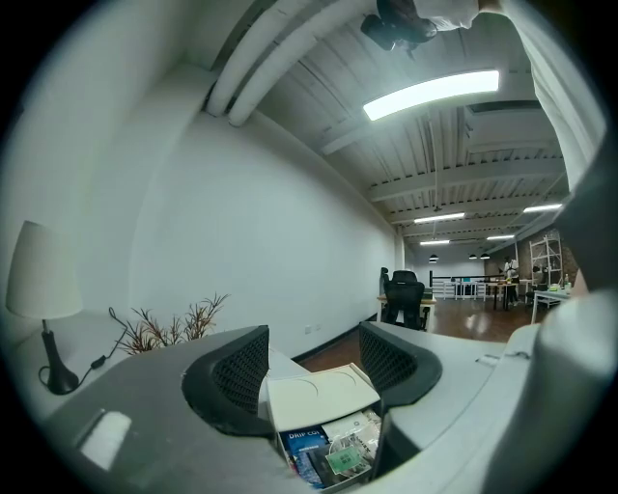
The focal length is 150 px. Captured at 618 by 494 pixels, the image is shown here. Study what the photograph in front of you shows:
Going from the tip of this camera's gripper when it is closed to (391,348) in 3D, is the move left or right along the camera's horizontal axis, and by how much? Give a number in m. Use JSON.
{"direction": "right", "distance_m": 0.039}

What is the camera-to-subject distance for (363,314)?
8.226 ft

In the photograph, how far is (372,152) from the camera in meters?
1.867

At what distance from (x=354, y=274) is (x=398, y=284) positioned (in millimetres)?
857

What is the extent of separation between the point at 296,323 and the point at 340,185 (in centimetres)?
200.1

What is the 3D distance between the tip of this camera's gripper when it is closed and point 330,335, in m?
2.074

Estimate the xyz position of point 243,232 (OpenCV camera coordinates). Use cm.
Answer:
(-54.5, -12.5, 112.1)

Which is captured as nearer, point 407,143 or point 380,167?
point 407,143

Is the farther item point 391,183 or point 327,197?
point 391,183

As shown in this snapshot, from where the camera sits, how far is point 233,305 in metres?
1.012

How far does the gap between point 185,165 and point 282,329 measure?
163.4 centimetres

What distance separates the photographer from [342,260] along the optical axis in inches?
80.91

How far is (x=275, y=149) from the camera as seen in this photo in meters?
1.356

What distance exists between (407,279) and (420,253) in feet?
11.418

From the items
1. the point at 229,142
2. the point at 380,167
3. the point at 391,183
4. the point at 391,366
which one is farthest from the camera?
the point at 391,183

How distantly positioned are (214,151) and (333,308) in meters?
2.159

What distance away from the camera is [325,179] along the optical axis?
1897 mm

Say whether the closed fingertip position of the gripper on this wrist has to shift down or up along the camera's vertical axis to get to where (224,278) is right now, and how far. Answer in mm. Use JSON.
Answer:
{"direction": "down", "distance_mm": 181}

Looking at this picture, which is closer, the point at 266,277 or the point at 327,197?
the point at 266,277

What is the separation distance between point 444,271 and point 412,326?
11.506ft

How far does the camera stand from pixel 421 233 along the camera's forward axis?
363.7 centimetres

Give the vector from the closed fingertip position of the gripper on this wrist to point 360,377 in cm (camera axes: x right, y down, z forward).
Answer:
(12.0, 28.3, 17.9)

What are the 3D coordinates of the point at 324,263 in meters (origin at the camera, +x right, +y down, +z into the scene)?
(0.176, 0.207, 1.792)

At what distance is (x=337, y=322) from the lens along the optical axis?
1.926m

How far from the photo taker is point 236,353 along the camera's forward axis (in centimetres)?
6.5

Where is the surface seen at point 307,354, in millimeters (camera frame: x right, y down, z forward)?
(-38, 1264, 1485)

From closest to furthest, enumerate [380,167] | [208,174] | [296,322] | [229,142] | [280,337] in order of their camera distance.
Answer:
[208,174], [229,142], [280,337], [296,322], [380,167]
